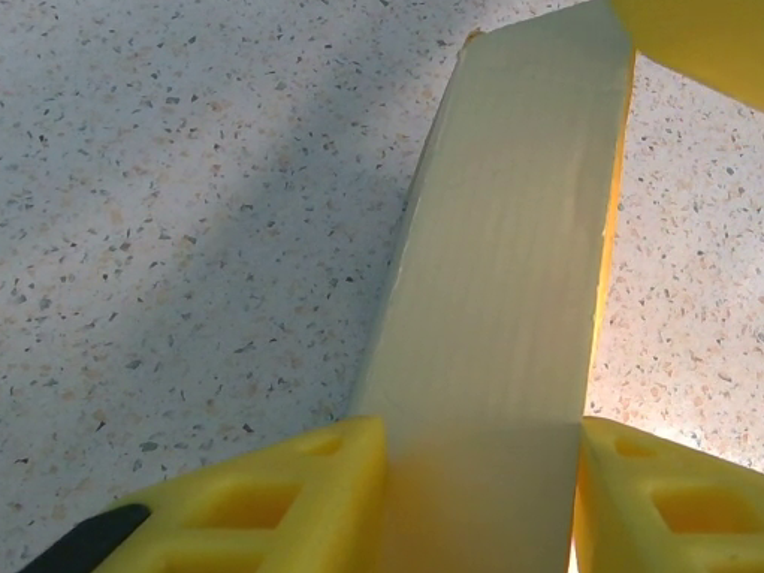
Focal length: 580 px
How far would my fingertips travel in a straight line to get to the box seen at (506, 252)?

3.3 centimeters in a straight line.

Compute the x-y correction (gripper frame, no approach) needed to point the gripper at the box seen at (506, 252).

Move the gripper 0.5 centimeters right and 2.4 centimeters up.

